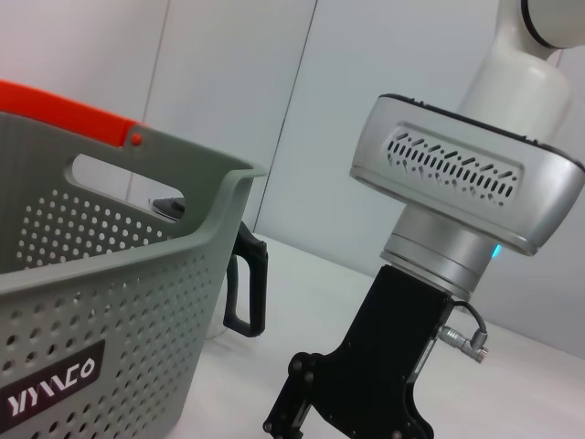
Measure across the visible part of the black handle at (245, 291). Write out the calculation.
True size ~ 9.7 cm
Edge pixels: (243, 334), (250, 232)
Size in the image = sqrt((250 - 243)**2 + (334 - 232)**2) = 102 px
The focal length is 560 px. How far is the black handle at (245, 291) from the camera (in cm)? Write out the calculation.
Distance from the camera = focal length * true size / size in the image = 560 * 9.7 / 102 = 53.3 cm
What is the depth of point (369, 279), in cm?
89.2
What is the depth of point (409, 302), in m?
0.310
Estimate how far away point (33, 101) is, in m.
0.442
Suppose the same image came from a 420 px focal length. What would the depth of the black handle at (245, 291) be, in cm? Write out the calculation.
Distance from the camera = focal length * true size / size in the image = 420 * 9.7 / 102 = 39.9 cm
